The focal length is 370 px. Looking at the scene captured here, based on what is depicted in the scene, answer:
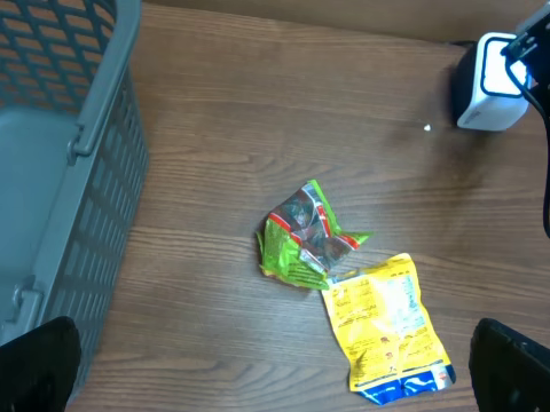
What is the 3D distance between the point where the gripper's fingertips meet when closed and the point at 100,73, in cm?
23.7

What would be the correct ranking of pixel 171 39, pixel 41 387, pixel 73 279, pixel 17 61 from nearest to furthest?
pixel 41 387 → pixel 73 279 → pixel 17 61 → pixel 171 39

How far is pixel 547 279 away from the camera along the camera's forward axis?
1.782 feet

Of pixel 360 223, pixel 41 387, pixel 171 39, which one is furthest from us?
pixel 171 39

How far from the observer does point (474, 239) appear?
0.550m

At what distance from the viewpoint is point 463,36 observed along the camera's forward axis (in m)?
0.631

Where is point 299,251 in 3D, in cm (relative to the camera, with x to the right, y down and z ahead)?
(3.1, 5.6, 46.5)

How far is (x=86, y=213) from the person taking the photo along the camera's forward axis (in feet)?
0.951

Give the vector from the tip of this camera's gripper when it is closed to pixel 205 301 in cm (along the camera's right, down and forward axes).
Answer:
(-8.9, 9.2, 39.2)

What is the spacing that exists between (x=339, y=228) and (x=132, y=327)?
306mm

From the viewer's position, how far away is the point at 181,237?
1.667 feet

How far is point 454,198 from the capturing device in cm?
56.6

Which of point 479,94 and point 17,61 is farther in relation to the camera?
point 479,94

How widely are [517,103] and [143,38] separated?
580 mm

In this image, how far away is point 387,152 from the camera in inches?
22.69

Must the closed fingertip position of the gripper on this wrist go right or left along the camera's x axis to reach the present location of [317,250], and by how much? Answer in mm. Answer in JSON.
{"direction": "right", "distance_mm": 57}

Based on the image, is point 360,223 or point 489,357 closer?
point 489,357

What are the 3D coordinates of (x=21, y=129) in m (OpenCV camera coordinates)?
(-0.349, -0.105, 0.503)

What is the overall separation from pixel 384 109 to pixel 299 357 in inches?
15.66

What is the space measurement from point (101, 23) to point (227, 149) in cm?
24.9

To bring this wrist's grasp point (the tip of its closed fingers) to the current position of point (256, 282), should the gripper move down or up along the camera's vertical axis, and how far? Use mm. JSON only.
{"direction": "down", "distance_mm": 69}

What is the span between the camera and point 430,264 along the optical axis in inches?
20.94

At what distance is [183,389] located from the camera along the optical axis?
1.496ft

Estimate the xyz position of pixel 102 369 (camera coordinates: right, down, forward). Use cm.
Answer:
(-21.3, 20.2, 45.3)

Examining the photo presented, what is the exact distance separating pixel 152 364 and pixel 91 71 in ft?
1.165

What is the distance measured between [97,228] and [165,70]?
342mm

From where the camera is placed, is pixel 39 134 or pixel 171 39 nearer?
pixel 39 134
